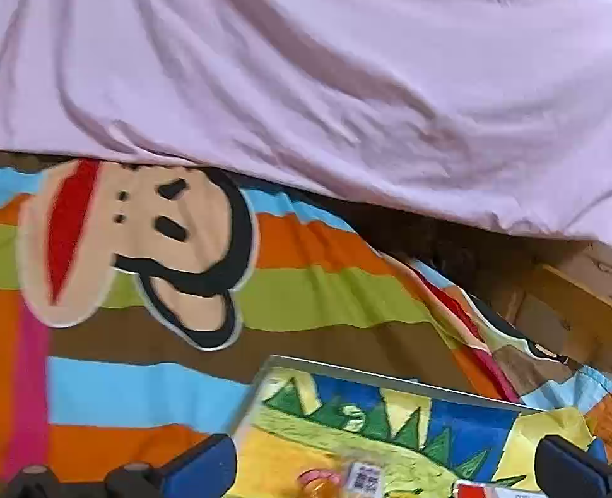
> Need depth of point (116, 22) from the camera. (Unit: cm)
65.2
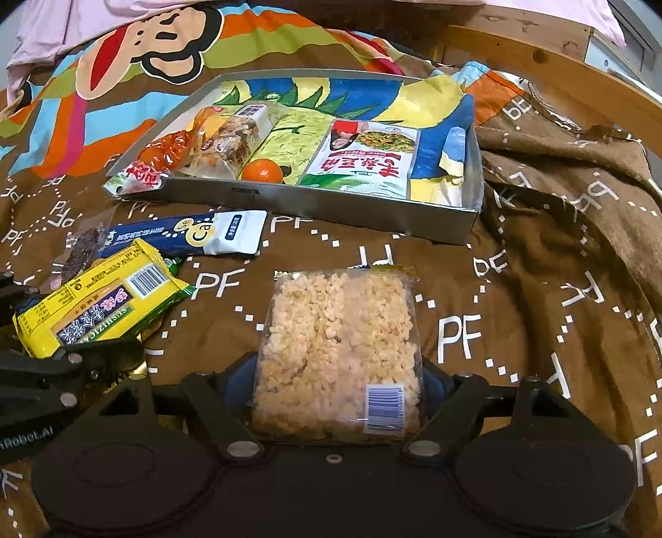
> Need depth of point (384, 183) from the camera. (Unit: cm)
23.4
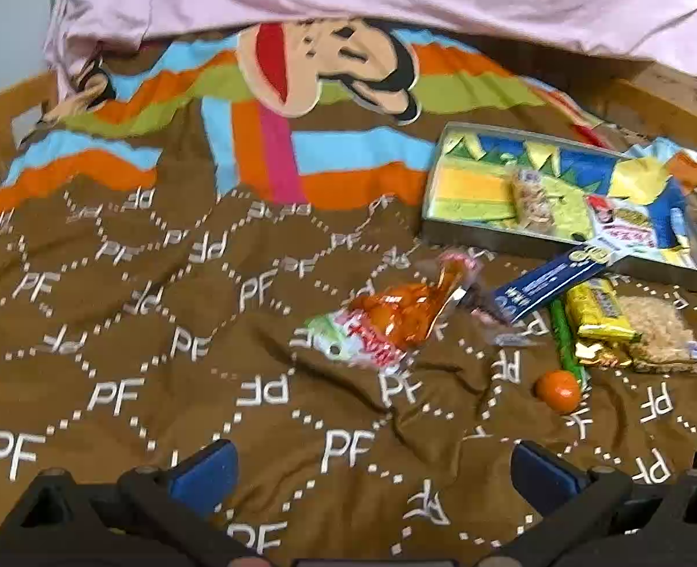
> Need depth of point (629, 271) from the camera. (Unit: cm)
39.2
